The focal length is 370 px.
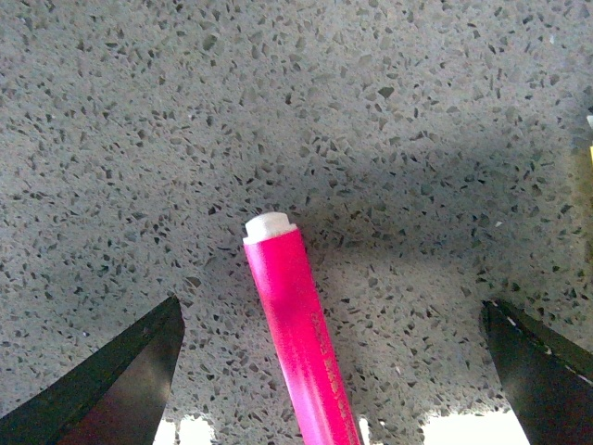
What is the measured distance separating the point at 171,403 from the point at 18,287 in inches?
2.37

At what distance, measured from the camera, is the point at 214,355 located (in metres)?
0.11

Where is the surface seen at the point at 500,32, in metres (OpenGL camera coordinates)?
(0.050, 0.048, -0.090)

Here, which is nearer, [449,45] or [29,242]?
[449,45]

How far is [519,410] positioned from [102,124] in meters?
0.13

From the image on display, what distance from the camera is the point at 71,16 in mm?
103

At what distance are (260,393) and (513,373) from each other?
0.07m

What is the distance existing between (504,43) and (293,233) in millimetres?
70

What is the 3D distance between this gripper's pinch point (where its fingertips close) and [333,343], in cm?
1.1

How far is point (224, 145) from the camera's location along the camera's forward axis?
102 millimetres

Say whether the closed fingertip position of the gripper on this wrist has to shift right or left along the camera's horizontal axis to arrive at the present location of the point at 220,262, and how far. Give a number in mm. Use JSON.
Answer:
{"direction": "left", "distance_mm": 30}

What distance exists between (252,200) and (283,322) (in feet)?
0.11

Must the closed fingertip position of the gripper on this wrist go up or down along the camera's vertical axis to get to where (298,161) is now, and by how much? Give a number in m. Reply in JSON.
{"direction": "up", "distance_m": 0.040}

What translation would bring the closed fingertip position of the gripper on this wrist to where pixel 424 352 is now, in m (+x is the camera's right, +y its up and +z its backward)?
(0.027, -0.012, -0.001)

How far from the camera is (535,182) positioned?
0.306ft

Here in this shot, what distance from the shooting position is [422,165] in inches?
3.78

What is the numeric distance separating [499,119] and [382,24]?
0.04m

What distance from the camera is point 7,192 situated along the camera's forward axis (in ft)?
0.36

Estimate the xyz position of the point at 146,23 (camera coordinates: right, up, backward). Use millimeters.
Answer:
(-41, 56, -101)

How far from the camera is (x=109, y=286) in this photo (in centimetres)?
11.1

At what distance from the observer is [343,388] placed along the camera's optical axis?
98 millimetres

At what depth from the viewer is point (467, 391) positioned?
10.1 cm

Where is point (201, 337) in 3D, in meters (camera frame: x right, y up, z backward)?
(-0.028, -0.033, -0.109)
